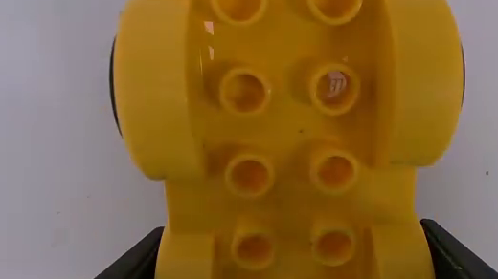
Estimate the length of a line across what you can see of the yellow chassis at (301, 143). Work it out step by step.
Physical span: about 5.7 cm
Edge pixels: (125, 143), (449, 143)
Span in the image = 449 - 125 = 324 px
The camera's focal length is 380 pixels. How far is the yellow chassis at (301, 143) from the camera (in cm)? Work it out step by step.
Depth = focal length * physical span / span in the image = 380 * 5.7 / 324 = 6.7 cm
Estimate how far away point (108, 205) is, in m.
0.118
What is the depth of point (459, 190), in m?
0.110
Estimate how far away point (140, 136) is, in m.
0.062
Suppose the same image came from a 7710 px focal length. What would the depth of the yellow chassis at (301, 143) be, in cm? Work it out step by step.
Depth = focal length * physical span / span in the image = 7710 * 5.7 / 324 = 135.6 cm
